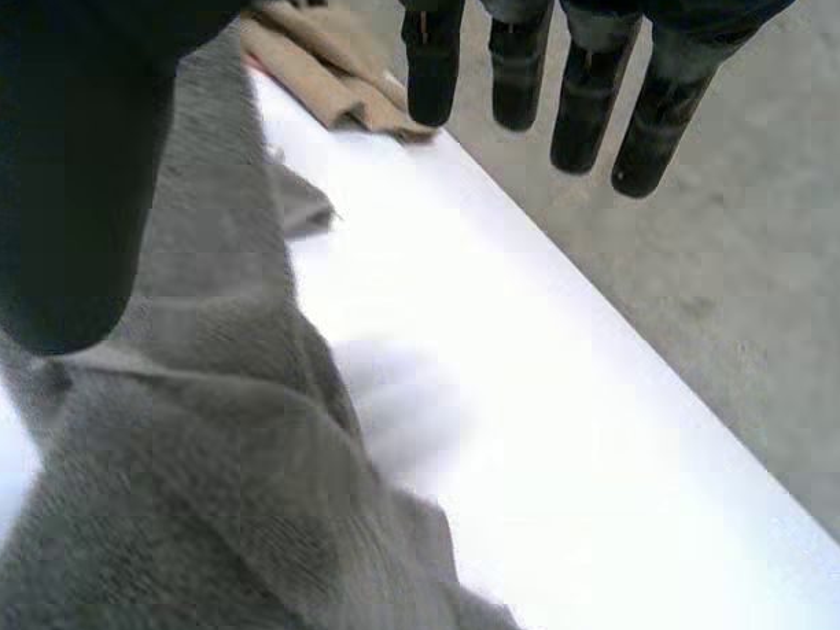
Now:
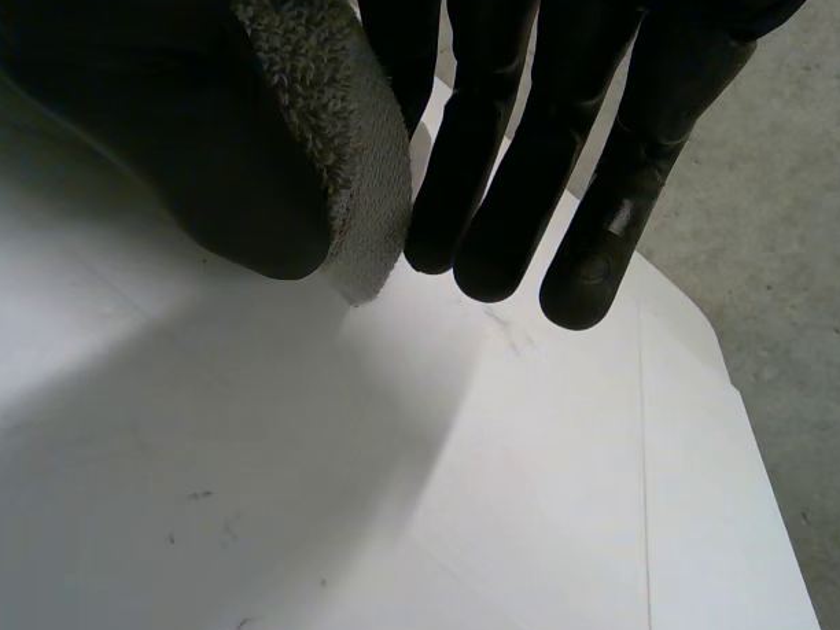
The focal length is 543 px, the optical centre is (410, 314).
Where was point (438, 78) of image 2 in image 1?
[658, 355]
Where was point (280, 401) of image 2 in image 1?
out of view
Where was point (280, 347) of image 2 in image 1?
out of view
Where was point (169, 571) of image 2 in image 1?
out of view
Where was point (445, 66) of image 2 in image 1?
[667, 345]
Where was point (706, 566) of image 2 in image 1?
out of view
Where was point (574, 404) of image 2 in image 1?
out of view
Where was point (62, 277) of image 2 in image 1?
out of view
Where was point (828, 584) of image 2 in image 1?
out of view
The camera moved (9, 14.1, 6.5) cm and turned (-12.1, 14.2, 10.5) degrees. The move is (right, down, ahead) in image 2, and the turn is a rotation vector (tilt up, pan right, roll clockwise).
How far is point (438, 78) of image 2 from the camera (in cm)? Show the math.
In image 1: (658, 355)
Lens distortion: small
Without the rotation = (658, 355) rotated by (12.1, -14.2, -10.5) degrees = (504, 210)
Shift in y = 210 - 78 = 132 px
Pixels from centre = 210 - 314 = -104 px
Depth = (focal length * move down - pixels from centre * move ahead) / shift = (543 * 14.1 - (-104) * 6.5) / 132 = (7656.3 - (-676)) / 132 = 8332.3 / 132 = 63.1 cm
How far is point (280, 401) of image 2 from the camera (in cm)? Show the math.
In image 1: out of view, so can't triangulate
Depth ≈ 17.8 cm
